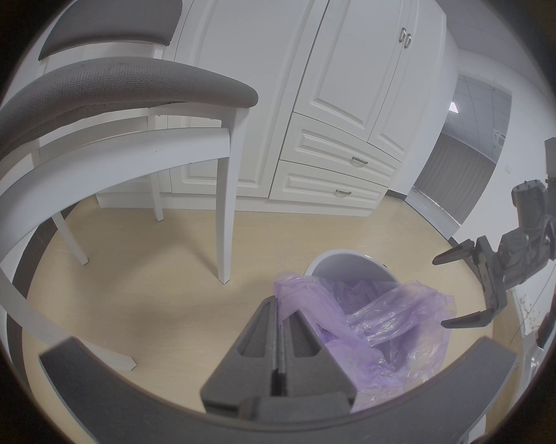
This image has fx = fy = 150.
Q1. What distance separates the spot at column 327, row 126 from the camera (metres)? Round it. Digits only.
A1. 0.50

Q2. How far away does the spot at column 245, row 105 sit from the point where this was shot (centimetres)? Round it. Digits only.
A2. 14

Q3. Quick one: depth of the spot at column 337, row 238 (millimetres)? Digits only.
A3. 708

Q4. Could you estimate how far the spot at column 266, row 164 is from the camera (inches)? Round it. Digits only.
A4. 22

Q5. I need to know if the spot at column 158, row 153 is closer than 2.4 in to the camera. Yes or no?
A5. No

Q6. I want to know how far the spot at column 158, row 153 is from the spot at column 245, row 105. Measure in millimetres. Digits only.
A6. 103

